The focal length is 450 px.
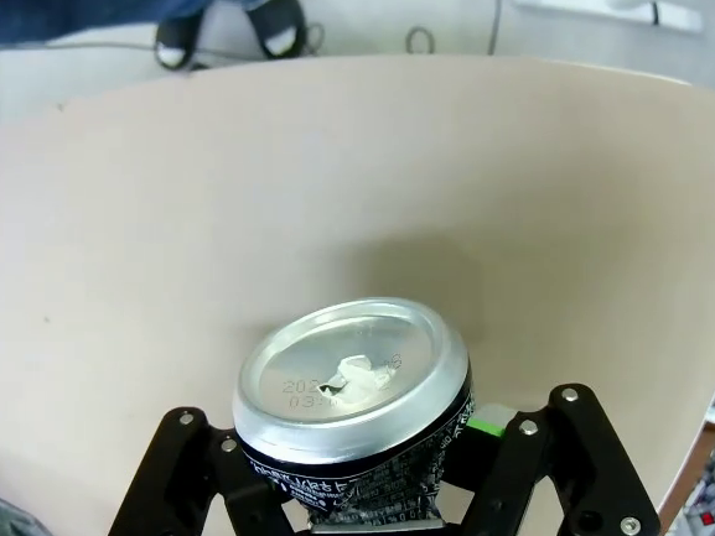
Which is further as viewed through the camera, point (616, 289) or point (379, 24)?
point (379, 24)

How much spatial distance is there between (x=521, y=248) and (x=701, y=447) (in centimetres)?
151.5

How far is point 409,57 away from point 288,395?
97 millimetres

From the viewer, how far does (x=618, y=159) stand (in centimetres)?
11.7

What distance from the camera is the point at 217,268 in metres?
0.151

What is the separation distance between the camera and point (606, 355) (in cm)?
13.9

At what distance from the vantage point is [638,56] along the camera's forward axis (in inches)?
30.46

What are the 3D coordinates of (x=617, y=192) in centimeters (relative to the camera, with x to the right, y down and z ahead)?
(7.9, -2.3, 12.0)

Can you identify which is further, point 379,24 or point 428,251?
point 379,24

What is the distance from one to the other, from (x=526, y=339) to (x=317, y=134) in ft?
0.309

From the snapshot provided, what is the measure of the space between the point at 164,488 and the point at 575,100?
0.151 metres

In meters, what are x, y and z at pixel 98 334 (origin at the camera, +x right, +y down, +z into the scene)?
(-0.114, 0.029, 0.174)

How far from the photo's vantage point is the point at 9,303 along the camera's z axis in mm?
181

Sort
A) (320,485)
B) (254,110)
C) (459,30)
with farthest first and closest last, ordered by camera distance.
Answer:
(459,30) > (254,110) > (320,485)

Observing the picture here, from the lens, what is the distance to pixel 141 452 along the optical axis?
0.197 m

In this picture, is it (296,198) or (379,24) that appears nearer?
(296,198)

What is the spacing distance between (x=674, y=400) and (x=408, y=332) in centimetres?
12.1

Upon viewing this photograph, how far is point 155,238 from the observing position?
15.2cm

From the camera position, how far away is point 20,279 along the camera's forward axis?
0.173 meters

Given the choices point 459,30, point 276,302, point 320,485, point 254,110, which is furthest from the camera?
point 459,30

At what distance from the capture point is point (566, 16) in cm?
77.6

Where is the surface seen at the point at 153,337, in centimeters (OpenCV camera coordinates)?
(-8.3, 2.8, 16.8)

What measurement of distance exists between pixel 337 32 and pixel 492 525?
0.970 meters
